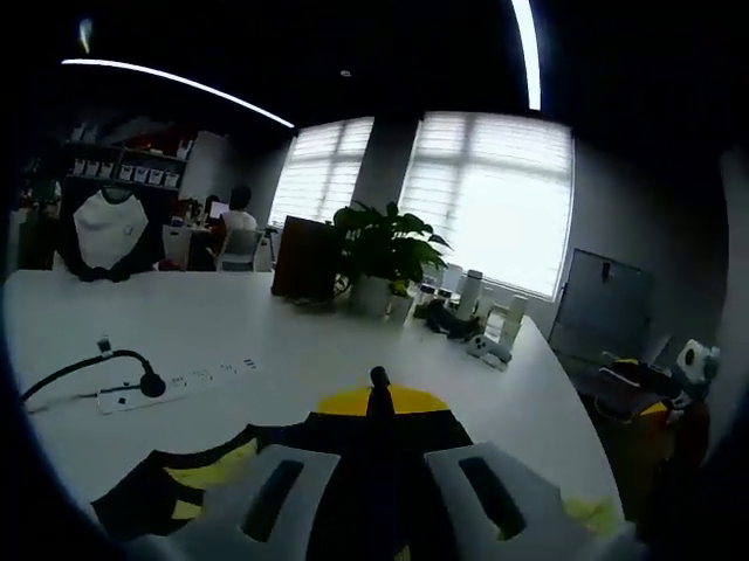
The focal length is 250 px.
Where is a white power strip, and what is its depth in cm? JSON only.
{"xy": [199, 380], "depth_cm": 23.8}
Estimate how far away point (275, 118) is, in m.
2.891
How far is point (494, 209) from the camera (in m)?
2.088
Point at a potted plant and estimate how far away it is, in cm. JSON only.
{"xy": [389, 246], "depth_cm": 74.7}
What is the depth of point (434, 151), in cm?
237.4
